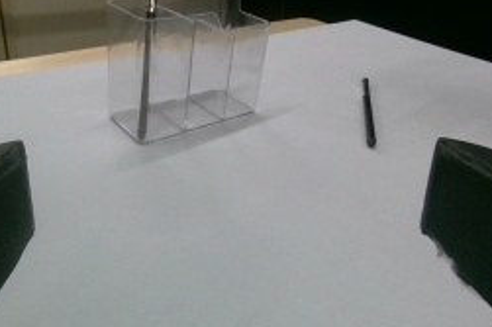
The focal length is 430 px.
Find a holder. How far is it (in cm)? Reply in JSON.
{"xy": [189, 53], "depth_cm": 31.7}
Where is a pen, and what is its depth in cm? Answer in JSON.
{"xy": [367, 96], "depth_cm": 43.9}
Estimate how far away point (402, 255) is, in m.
0.25
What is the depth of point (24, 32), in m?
1.50
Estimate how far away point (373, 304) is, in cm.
22.1
